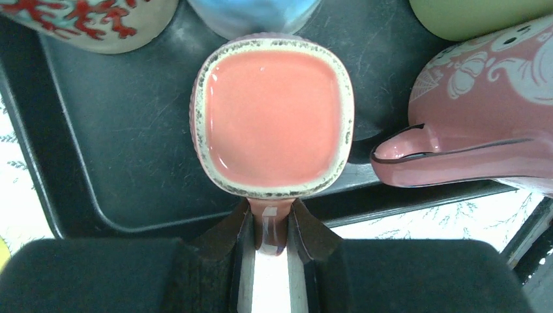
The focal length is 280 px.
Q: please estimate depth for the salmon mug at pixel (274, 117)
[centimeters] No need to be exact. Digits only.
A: 9
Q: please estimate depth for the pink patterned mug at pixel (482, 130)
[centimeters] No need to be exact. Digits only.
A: 13
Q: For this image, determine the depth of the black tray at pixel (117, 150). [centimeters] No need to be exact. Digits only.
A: 19
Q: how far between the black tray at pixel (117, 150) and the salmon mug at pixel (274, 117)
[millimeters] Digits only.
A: 143
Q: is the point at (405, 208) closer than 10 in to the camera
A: yes
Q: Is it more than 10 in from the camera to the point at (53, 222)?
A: no
